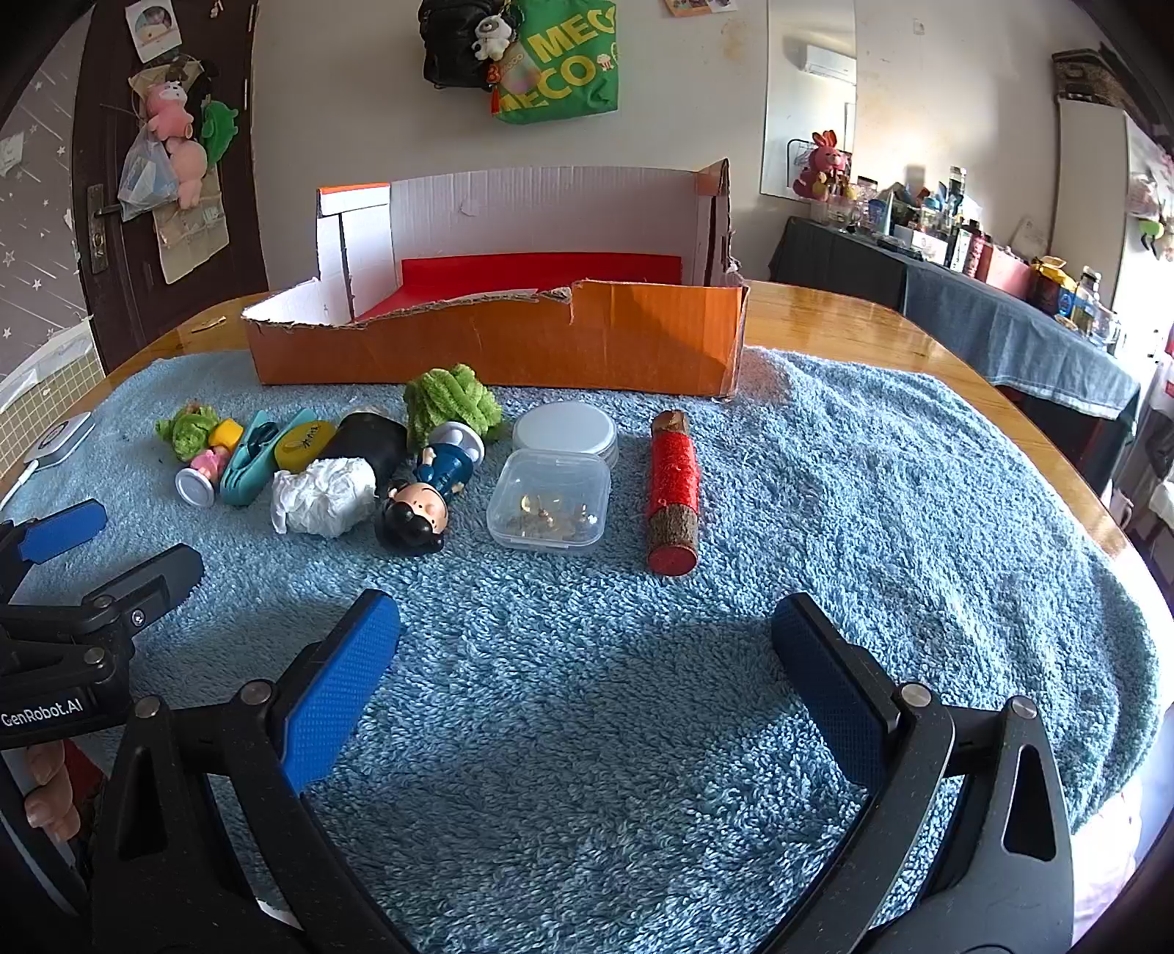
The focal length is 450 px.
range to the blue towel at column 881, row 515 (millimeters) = 139
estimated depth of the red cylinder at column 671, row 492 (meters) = 0.131
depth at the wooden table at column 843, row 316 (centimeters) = 37.0
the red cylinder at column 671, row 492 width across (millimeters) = 16
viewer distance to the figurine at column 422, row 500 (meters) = 0.123
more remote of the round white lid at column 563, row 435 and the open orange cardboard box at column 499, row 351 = open orange cardboard box
